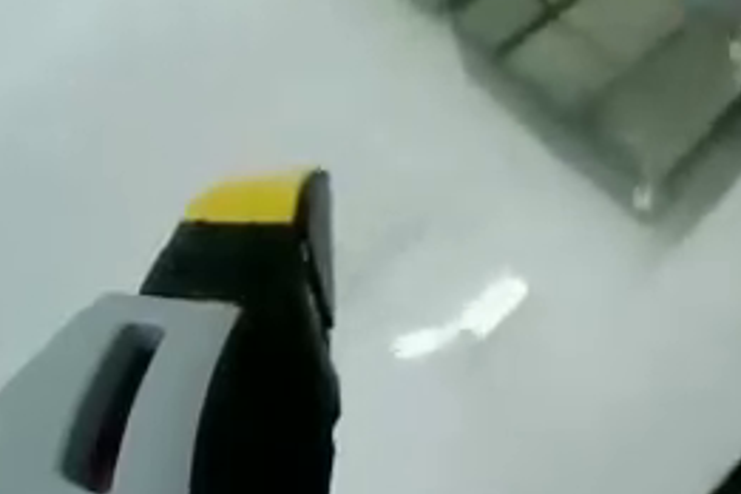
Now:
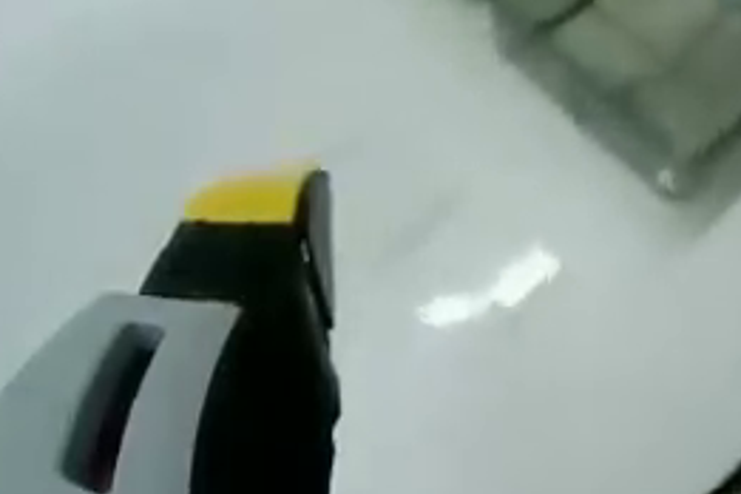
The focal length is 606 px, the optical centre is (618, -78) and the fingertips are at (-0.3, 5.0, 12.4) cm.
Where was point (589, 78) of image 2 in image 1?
[545, 98]
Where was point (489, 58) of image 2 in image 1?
[455, 78]
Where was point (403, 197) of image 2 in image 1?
[370, 223]
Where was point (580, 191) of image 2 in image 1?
[548, 212]
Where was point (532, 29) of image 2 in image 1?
[495, 48]
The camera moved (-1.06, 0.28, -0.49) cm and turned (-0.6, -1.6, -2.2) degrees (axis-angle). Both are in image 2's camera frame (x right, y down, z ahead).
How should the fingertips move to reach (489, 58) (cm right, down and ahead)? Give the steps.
In image 1: (455, 78)
Lens distortion: too large to triangulate
Depth by eye ≈ 27.1 cm
Right of the camera ≈ -6.0 cm
Down from the camera ≈ 6.3 cm
Offset = (right, down, depth) − fingertips = (-6.0, 6.3, 27.1) − (-0.3, 5.0, 12.4) = (-5.7, 1.3, 14.7) cm
Would the fingertips close on that exact spot? no
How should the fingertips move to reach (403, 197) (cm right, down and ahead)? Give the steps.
In image 1: (370, 223)
Lens distortion: too large to triangulate
Depth by eye ≈ 21.4 cm
Right of the camera ≈ -8.6 cm
Down from the camera ≈ 11.0 cm
Offset = (right, down, depth) − fingertips = (-8.6, 11.0, 21.4) − (-0.3, 5.0, 12.4) = (-8.3, 6.0, 9.0) cm
Would the fingertips close on that exact spot? no
